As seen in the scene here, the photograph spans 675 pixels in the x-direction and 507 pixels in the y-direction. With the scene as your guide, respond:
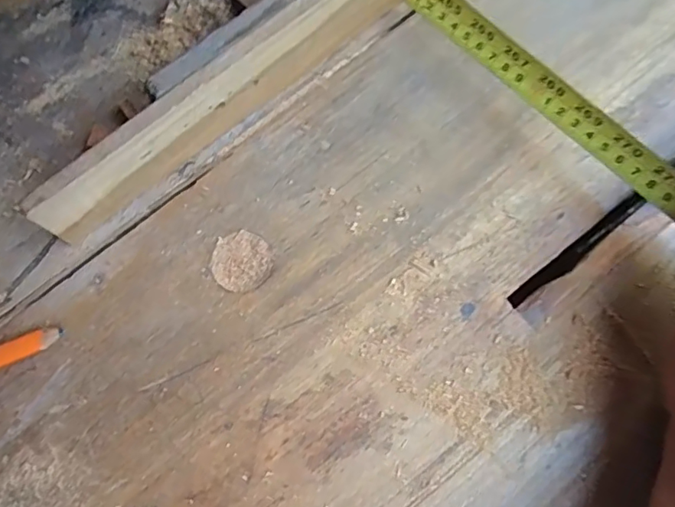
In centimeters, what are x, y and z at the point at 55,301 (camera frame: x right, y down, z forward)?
(-15.7, 2.7, 27.8)

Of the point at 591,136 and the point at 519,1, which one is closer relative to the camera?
the point at 591,136

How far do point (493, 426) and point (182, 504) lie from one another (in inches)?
6.41

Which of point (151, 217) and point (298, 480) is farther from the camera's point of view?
point (151, 217)

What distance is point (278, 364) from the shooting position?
274 mm

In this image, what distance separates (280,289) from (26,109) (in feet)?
0.631

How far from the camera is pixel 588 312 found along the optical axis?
0.933ft

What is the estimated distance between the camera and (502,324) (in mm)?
282

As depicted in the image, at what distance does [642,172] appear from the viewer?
0.915ft

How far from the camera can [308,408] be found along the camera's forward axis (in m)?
0.269

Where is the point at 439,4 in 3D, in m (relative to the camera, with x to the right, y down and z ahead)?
(0.060, -0.148, 0.308)

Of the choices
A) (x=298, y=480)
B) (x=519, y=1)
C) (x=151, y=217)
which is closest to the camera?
(x=298, y=480)

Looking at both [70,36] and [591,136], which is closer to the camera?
[591,136]

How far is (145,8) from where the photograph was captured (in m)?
0.319

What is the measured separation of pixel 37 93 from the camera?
304 mm

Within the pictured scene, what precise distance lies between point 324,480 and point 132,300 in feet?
0.458

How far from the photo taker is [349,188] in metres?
0.295

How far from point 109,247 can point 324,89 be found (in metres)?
0.157

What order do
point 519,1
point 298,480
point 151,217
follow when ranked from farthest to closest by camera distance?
point 519,1 → point 151,217 → point 298,480

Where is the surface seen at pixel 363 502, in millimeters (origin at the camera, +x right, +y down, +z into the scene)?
(13, 125, 260)

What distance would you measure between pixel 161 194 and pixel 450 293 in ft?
0.569

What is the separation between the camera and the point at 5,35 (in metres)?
0.310

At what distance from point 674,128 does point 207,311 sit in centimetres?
28.7
